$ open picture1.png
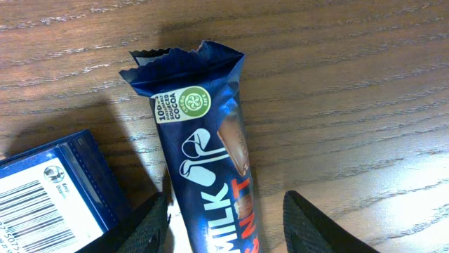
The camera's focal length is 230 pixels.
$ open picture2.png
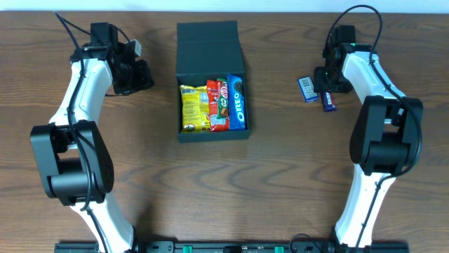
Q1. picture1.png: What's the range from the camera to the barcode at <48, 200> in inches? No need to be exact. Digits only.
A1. 3

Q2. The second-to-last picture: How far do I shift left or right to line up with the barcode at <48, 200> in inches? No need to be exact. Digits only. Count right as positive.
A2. -2

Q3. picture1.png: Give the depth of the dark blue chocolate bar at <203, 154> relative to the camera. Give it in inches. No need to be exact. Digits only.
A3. 3

